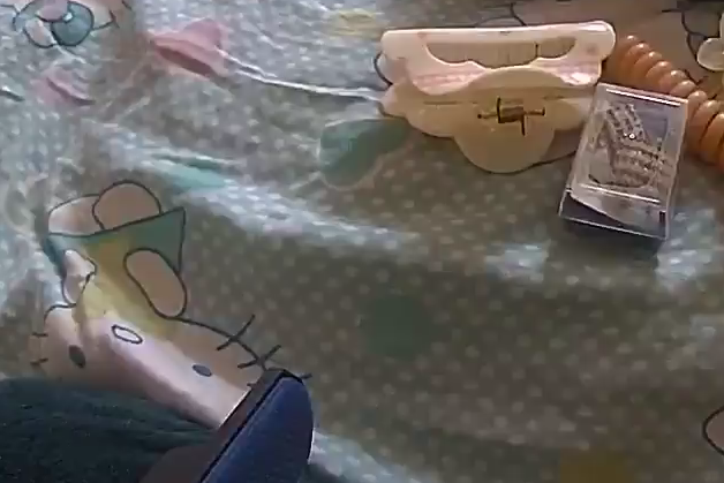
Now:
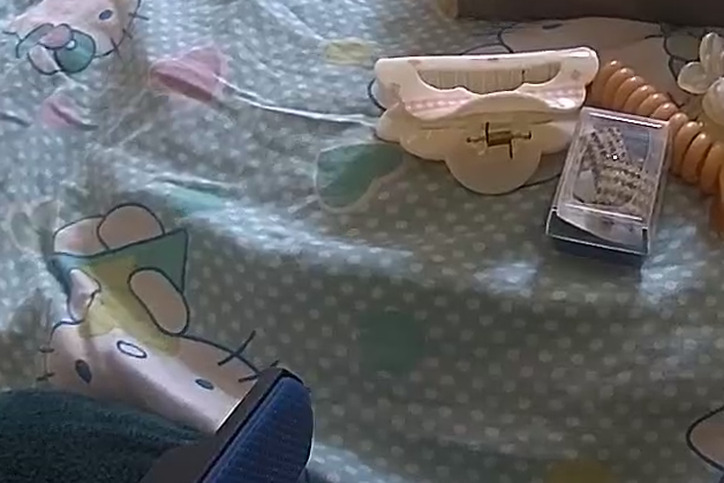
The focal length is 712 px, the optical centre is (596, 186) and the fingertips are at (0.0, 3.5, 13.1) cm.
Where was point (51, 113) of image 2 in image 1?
[47, 88]
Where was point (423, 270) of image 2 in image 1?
[431, 252]
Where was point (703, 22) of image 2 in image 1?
out of view
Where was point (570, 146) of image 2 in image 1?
[585, 124]
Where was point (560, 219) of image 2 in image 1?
[574, 200]
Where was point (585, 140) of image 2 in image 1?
[600, 117]
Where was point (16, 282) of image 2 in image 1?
[10, 264]
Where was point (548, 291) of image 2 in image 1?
[561, 275]
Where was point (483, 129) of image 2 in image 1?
[495, 105]
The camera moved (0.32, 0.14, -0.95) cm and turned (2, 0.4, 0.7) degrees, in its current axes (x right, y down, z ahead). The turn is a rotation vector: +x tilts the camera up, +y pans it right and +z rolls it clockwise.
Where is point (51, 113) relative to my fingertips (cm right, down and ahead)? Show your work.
In image 1: (47, 88)
Lens distortion: too large to triangulate
Depth ≈ 22.8 cm
Right of the camera ≈ -22.4 cm
Down from the camera ≈ -3.0 cm
From the fingertips = (right, down, depth) − fingertips = (-22.4, -3.0, 22.8) − (0.0, 3.5, 13.1) = (-22.4, -6.5, 9.7) cm
Between the fingers? no
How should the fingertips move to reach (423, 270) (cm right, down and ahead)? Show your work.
In image 1: (431, 252)
Lens distortion: small
Without the rotation = (431, 252) rotated by (-2, -0.4, -0.7) degrees = (426, 279)
Shift in y = 279 − 270 = 9 px, too small to triangulate
Depth ≈ 20.5 cm
Right of the camera = (x − centre x) × depth / focal length = (423 − 596) × 20.5 / 712 = -5.0 cm
Down from the camera = (y − centre y) × depth / focal length = (270 − 186) × 20.5 / 712 = 2.4 cm
From the fingertips = (right, down, depth) − fingertips = (-5.0, 2.4, 20.5) − (0.0, 3.5, 13.1) = (-5.0, -1.1, 7.4) cm
Between the fingers? no
